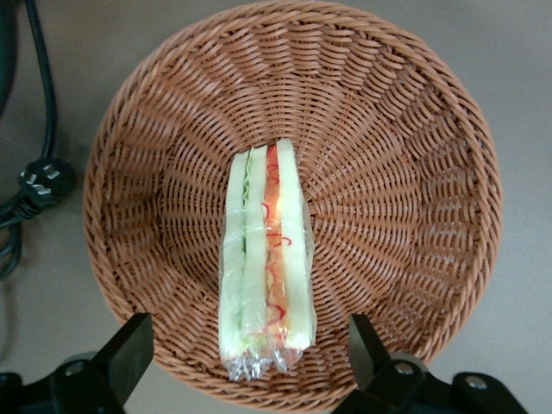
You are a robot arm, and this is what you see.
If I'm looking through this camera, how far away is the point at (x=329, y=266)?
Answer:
278 mm.
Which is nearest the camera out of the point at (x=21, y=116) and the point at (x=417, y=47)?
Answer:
The point at (x=417, y=47).
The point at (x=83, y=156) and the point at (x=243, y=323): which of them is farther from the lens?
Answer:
The point at (x=83, y=156).
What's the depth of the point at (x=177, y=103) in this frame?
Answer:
251 mm.
